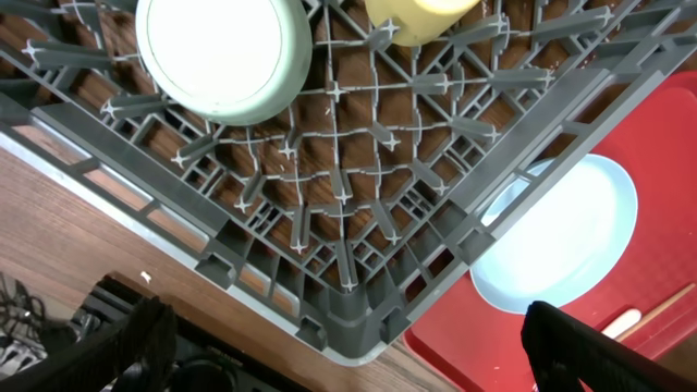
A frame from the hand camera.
TCP lateral offset to the plate at pixel (555,240): 0.227m right.
sensor-to-plate at pixel (555,240) distance: 0.386m.
